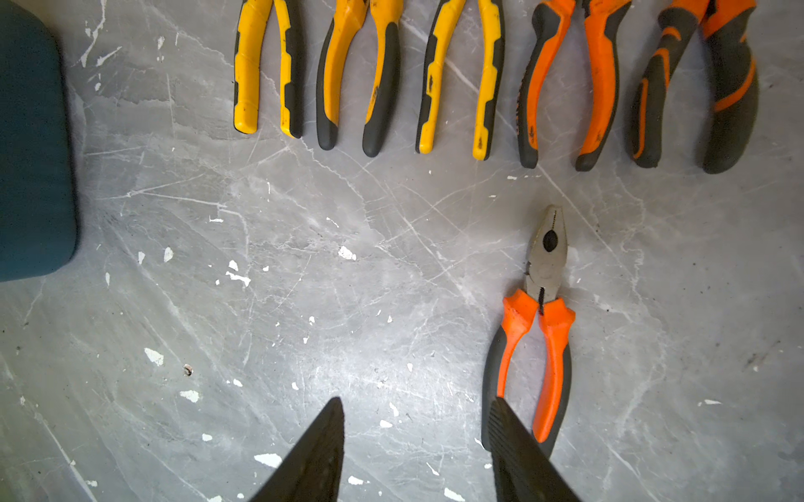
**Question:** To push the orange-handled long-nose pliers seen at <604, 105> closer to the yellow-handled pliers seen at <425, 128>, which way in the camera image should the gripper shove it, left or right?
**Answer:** left

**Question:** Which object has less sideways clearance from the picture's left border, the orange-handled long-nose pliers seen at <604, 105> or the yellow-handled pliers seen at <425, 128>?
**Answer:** the yellow-handled pliers

